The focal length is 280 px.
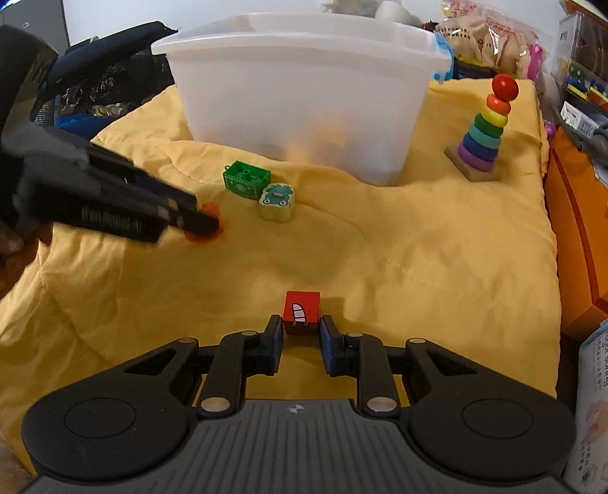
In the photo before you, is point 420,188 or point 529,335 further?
point 420,188

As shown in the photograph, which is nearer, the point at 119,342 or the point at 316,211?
the point at 119,342

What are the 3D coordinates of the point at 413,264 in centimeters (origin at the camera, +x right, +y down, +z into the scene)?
(7.7, 0.5, 18.6)

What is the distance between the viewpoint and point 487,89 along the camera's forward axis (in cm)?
29.6

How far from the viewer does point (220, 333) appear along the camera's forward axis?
15.8 centimetres

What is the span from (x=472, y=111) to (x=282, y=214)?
1.059ft

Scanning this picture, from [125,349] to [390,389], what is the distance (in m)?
0.157

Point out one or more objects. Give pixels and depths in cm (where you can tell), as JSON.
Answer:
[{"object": "rainbow ring stacker", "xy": [484, 129]}, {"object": "red cube", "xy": [302, 312], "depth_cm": 14.0}, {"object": "bin", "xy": [304, 91], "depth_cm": 19.5}, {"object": "orange brick", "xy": [210, 211]}]

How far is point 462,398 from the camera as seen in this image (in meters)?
0.053

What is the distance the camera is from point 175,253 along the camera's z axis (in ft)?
0.644

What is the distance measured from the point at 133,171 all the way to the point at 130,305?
0.092 metres

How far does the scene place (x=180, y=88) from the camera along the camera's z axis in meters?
0.228

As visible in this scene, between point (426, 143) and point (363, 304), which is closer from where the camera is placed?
point (363, 304)

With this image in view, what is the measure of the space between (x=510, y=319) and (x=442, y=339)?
0.062m

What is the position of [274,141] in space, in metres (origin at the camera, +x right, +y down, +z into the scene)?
(-0.026, -0.107, 0.249)

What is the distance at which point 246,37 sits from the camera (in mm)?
156

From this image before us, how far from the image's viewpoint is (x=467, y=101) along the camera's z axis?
0.312 m

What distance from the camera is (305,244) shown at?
0.201 metres
